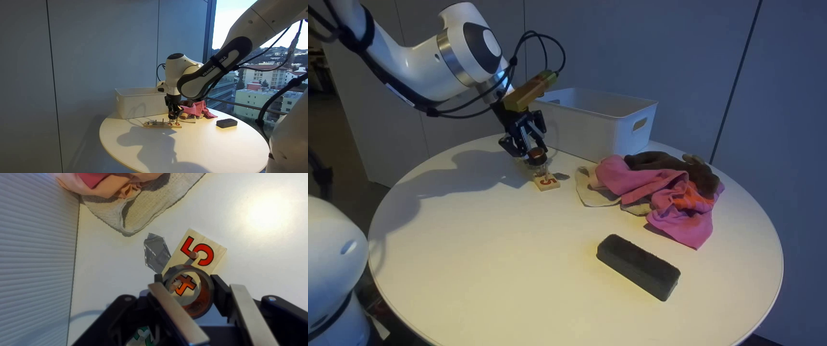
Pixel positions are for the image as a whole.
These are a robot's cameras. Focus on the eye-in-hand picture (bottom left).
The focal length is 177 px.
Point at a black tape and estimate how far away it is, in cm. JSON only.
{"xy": [205, 293], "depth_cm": 16.4}
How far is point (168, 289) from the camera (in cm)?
15.9
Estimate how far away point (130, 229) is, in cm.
25.3
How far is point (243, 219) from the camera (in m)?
0.216
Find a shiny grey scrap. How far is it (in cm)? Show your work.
Position in the image: (156, 252)
Edge pixels: (146, 266), (164, 238)
Apparent size = √((164 − 146)² + (266 − 238)²) = 33 px
Actual size ≈ 4.6 cm
Distance from the camera = focal length × actual size ÷ apparent size = 177 × 4.6 ÷ 33 = 24.7 cm
